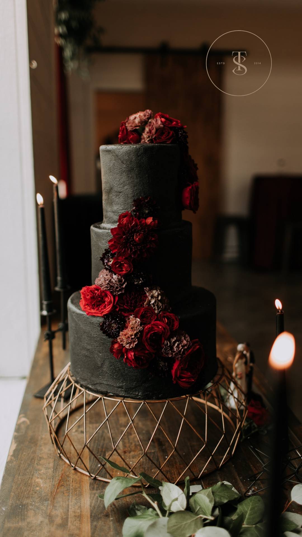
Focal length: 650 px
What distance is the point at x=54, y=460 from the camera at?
Approx. 1133 mm
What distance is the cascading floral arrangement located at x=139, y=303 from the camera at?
Approx. 1061 mm
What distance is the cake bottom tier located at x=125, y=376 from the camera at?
Approx. 1069 mm
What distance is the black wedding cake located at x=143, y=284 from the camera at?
Approx. 1075 mm
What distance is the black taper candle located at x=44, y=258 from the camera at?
Approx. 1277 mm
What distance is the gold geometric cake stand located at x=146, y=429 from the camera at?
Approx. 1227 mm
